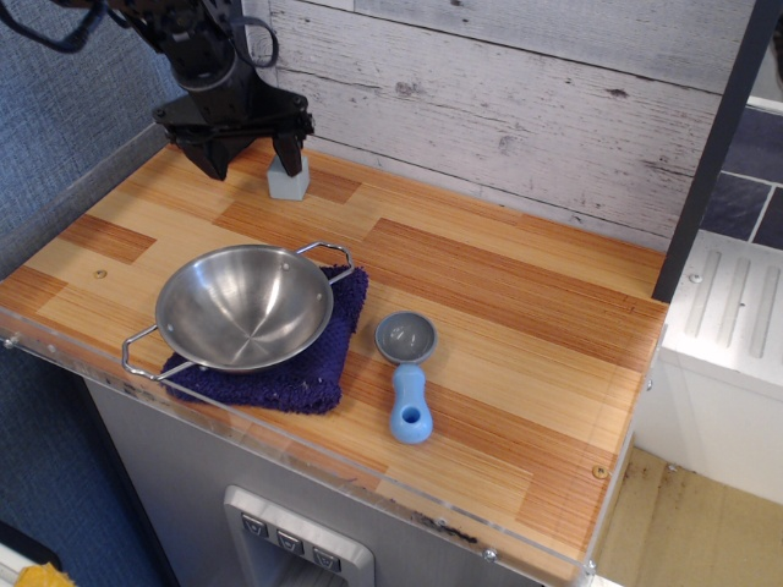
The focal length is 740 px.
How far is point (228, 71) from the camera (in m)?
0.43
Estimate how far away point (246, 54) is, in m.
0.47
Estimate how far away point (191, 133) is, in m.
0.49
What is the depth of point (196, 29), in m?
0.40
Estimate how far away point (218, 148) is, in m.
0.53
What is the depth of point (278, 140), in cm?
48.5
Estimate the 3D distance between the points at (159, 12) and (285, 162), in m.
0.15
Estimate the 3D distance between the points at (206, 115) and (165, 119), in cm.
3.3
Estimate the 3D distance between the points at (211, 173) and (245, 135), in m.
0.05
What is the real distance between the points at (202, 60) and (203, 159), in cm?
9.9
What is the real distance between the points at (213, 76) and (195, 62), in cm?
1.4
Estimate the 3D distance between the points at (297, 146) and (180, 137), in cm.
7.8
